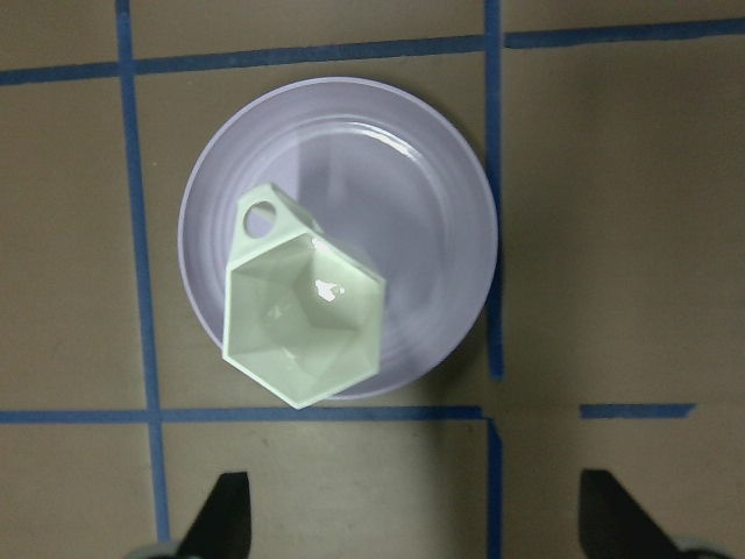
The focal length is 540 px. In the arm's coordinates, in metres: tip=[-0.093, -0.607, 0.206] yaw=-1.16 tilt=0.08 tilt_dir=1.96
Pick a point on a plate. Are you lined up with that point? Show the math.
Plate: pixel (391, 181)
Where the gripper would land: (418, 338)
Error right in the image ≈ -0.018 m
Error up in the image ≈ 0.103 m
Image right, in the arm's axes = (cos(yaw), sin(yaw)) = (cos(-1.16), sin(-1.16)) = (0.399, -0.917)
Image up, in the arm's axes = (-sin(yaw), cos(yaw)) = (0.917, 0.399)
Move = error right × image right + error up × image up = -0.018 × (0.399, -0.917) + 0.103 × (0.917, 0.399) = (0.087, 0.058) m
New position = tip + move = (-0.093, -0.607) + (0.087, 0.058) = (-0.006, -0.549) m
Length of the move = √(0.087² + 0.058²) = 0.105 m
Lined up (within 0.02 m)? 0.105 ≥ 0.02, so no
